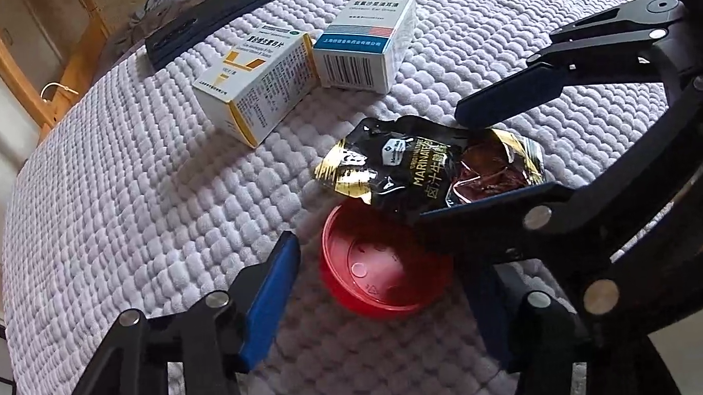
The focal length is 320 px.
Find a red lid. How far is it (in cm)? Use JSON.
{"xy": [384, 269], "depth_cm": 10.8}
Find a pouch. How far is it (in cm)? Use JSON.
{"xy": [418, 169], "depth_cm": 12.5}
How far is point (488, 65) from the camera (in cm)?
18.4
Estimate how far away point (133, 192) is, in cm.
15.4
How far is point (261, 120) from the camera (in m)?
0.156
